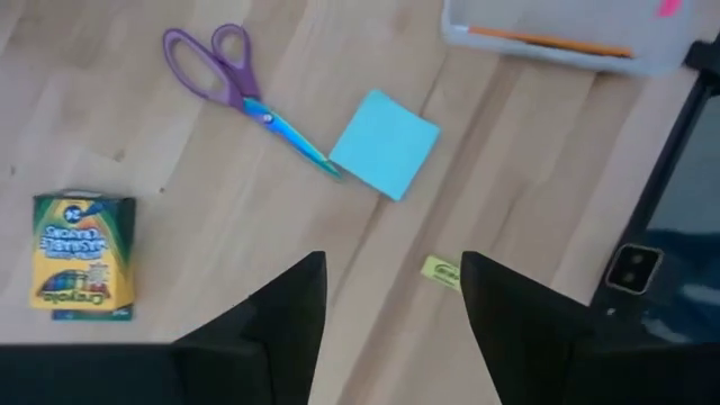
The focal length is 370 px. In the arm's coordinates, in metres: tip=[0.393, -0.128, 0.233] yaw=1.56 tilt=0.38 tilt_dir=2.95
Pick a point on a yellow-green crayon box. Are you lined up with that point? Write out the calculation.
Yellow-green crayon box: pixel (83, 221)
Going straight down, the gripper lands at: (357, 231)
Error right in the image ≈ -0.236 m
Error up in the image ≈ 0.010 m
Image right, in the arm's axes = (cos(yaw), sin(yaw)) = (cos(1.56), sin(1.56)) = (0.011, 1.000)
Image up, in the arm's axes = (-sin(yaw), cos(yaw)) = (-1.000, 0.011)
Move = error right * image right + error up * image up = -0.236 * (0.011, 1.000) + 0.010 * (-1.000, 0.011) = (-0.013, -0.236) m
New position = tip + move = (0.393, -0.128) + (-0.013, -0.236) = (0.380, -0.364) m
Length of the move = sqrt((-0.013)^2 + (-0.236)^2) = 0.236 m
Lined up (within 0.02 m)? 0.236 >= 0.02, so no
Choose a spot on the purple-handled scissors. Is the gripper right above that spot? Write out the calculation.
Purple-handled scissors: pixel (239, 95)
Going straight down, the gripper lands at: (357, 231)
Error right in the image ≈ -0.109 m
Error up in the image ≈ 0.126 m
Image right, in the arm's axes = (cos(yaw), sin(yaw)) = (cos(1.56), sin(1.56)) = (0.011, 1.000)
Image up, in the arm's axes = (-sin(yaw), cos(yaw)) = (-1.000, 0.011)
Move = error right * image right + error up * image up = -0.109 * (0.011, 1.000) + 0.126 * (-1.000, 0.011) = (-0.127, -0.108) m
New position = tip + move = (0.393, -0.128) + (-0.127, -0.108) = (0.266, -0.236) m
Length of the move = sqrt((-0.127)^2 + (-0.108)^2) = 0.167 m
Lined up (within 0.02 m)? 0.167 >= 0.02, so no
